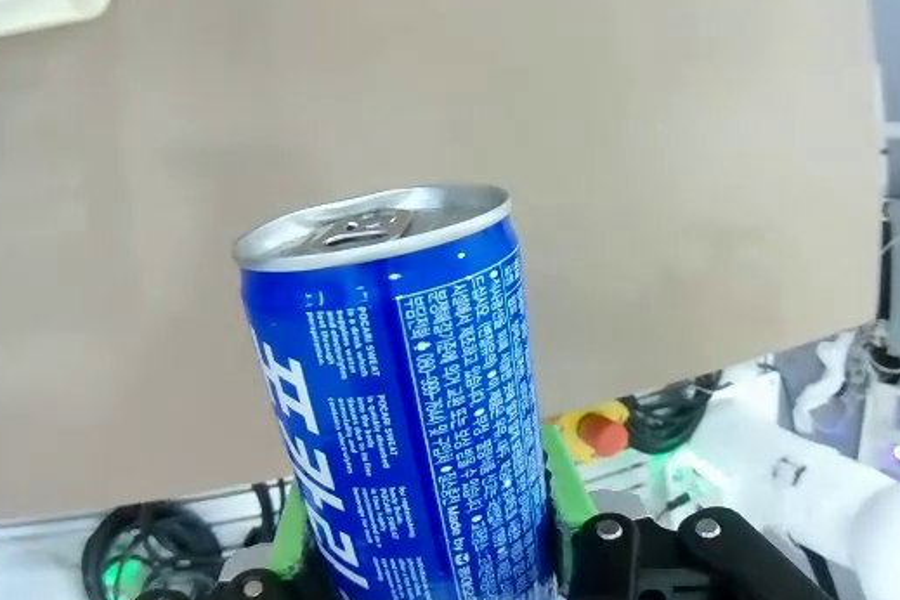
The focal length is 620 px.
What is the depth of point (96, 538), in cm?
49.8
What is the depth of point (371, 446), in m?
0.101
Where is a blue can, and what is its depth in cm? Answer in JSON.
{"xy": [401, 423], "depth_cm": 9.9}
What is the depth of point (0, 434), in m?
0.362
